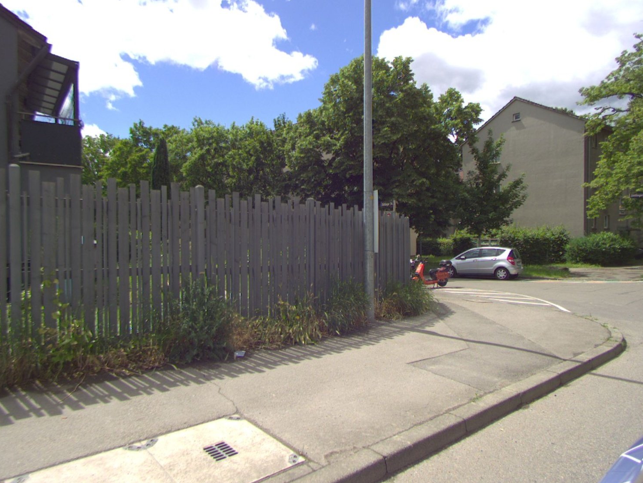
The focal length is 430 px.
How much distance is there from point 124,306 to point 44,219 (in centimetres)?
114

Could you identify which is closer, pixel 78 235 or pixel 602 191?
pixel 78 235

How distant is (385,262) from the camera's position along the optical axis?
831cm

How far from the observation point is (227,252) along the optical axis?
5.33m

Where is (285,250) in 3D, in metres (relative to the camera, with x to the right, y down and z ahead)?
(-0.53, 0.13, 6.07)

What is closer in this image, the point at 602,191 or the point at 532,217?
the point at 602,191

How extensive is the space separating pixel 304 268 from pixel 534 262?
25.6 m

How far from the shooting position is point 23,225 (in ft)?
12.7

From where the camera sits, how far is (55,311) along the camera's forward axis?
401cm

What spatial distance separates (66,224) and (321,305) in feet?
12.3

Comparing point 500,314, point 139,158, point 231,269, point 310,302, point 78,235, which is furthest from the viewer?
point 139,158

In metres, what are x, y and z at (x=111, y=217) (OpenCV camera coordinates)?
(-2.22, -0.25, 4.39)

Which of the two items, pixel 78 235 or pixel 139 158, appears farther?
pixel 139 158

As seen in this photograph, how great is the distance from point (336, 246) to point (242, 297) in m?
2.00

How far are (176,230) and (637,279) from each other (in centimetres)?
2075

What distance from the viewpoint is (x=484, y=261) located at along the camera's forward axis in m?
21.8

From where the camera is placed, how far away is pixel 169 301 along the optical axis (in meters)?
4.65

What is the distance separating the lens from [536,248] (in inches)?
1110

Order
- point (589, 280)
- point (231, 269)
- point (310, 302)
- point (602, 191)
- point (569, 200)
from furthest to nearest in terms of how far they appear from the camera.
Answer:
point (569, 200), point (602, 191), point (589, 280), point (310, 302), point (231, 269)

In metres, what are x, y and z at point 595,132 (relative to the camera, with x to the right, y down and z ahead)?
(18.84, -7.22, 31.23)

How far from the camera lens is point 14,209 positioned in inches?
148

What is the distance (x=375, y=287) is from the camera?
7848 mm

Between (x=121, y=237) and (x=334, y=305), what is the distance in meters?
3.29
